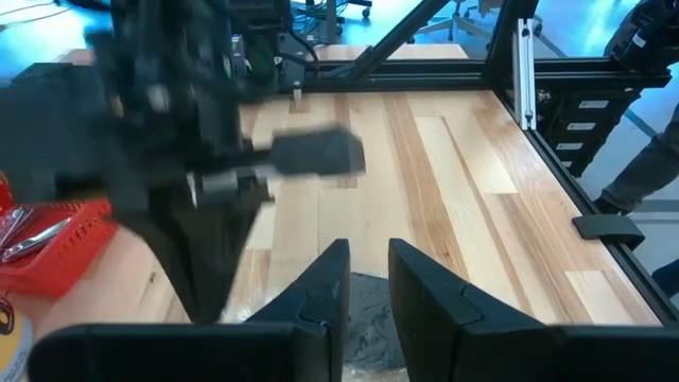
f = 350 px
Is the red basket at column 44, row 274 found on the right side of the jaws from the camera's view? Reply YES or NO. Answer: NO
How far forward must the end effector still travel before its fingertips draw even with the red basket at column 44, row 274 in mm? Digits only. Answer: 126
Teleop check: in the wrist view, should I jog up or down to line up with the red basket at column 44, row 274, and how far in mm? Answer: 90 down
